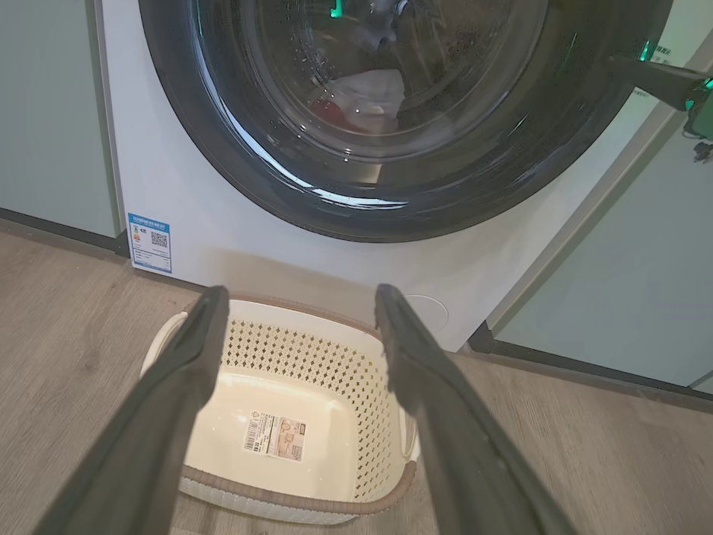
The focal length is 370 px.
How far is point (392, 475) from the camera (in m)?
0.39
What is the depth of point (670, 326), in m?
0.57
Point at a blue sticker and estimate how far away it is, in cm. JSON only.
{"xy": [148, 243], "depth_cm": 61.8}
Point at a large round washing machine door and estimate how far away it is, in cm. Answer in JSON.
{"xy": [360, 218], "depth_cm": 46.6}
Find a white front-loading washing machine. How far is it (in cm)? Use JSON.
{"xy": [193, 247], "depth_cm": 60.4}
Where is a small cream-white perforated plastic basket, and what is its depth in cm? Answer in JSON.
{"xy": [301, 354], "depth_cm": 55.3}
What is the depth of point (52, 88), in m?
0.46
